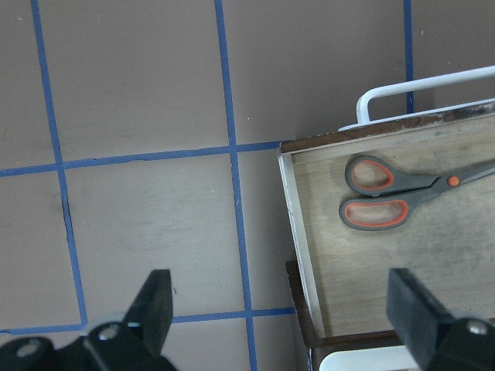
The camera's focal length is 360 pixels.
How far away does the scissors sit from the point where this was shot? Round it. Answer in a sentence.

In this image, the depth of the scissors is roughly 0.37 m.

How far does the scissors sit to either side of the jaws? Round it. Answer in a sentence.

The lateral offset of the scissors from the gripper fingertips is 0.13 m right.

